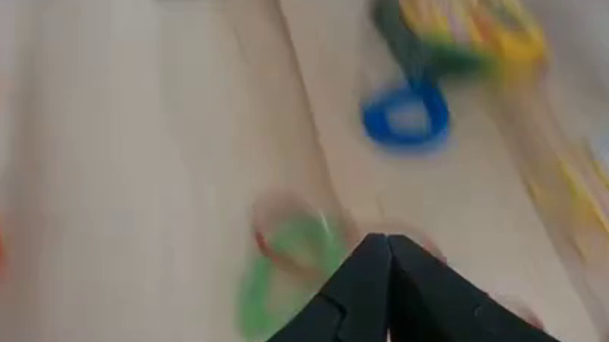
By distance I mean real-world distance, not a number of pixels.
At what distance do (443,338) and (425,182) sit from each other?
19.6cm

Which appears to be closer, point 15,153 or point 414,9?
point 15,153

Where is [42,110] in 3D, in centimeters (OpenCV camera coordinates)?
(-11.7, -2.7, 23.0)

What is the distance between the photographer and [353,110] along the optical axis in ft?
0.886

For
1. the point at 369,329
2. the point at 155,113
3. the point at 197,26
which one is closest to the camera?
the point at 369,329

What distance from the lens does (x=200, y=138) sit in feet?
0.783

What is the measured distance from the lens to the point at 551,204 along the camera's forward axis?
0.262m

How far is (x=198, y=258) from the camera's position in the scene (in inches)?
8.07

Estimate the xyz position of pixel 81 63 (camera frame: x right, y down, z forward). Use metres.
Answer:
(-0.109, -0.053, 0.249)

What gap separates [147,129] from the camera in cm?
23.5

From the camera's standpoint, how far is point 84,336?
18.0cm

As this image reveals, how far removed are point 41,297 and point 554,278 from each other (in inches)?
8.94

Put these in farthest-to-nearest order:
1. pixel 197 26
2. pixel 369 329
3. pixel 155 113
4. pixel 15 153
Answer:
pixel 197 26, pixel 155 113, pixel 15 153, pixel 369 329

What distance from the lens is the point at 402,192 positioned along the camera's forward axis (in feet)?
0.805

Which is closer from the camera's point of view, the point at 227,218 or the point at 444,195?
the point at 227,218

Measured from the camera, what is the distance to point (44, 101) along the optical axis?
0.232m

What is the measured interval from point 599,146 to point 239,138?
0.715 ft

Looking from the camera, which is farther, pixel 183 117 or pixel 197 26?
pixel 197 26

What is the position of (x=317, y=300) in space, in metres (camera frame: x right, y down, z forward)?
(0.002, 0.019, 0.073)

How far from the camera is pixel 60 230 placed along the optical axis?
200 mm

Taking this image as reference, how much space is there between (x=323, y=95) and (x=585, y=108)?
18.9cm

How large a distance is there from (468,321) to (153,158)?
18.8 cm
